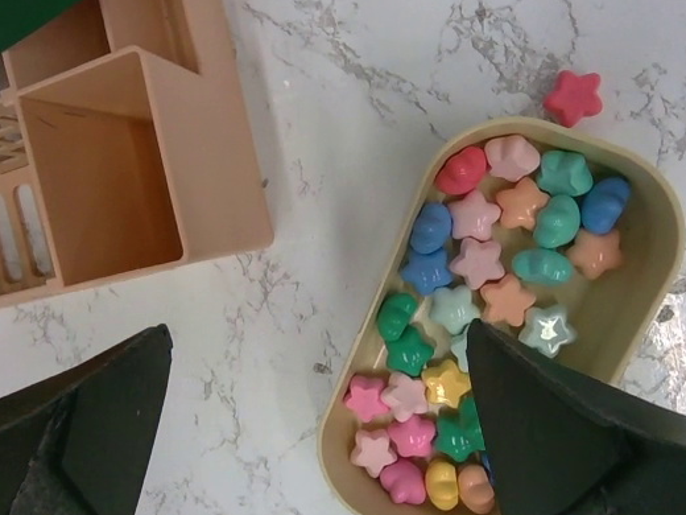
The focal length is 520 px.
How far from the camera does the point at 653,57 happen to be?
0.228m

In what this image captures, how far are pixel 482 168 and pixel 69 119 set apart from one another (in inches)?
7.37

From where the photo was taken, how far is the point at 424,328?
0.257 m

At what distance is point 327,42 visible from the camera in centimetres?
26.2

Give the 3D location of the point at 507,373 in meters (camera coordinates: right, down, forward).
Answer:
(0.037, 0.026, 0.119)

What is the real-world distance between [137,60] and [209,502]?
9.83 inches

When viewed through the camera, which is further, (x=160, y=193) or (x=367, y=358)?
(x=160, y=193)

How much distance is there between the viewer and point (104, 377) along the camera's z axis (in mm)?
103

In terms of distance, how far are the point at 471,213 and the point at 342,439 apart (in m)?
0.128

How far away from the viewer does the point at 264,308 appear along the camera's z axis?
11.21 inches

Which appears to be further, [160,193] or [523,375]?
[160,193]

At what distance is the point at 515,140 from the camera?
0.734 feet

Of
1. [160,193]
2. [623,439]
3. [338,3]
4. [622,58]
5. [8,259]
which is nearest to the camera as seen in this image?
[623,439]

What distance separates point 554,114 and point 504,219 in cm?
5.1

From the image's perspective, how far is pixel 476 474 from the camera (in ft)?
0.796

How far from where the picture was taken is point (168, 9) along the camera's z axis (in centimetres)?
26.9

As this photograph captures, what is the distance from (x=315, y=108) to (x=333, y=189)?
0.042m

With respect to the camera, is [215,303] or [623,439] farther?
[215,303]

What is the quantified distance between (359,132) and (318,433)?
0.484 ft

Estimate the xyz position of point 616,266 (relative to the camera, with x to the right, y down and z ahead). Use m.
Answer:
(0.118, 0.004, 0.226)

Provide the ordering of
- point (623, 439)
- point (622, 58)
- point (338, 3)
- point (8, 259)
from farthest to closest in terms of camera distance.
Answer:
point (8, 259) > point (338, 3) > point (622, 58) > point (623, 439)

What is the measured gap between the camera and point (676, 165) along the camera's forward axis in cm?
23.0

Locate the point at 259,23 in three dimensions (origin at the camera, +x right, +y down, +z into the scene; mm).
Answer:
(-44, -122, 270)
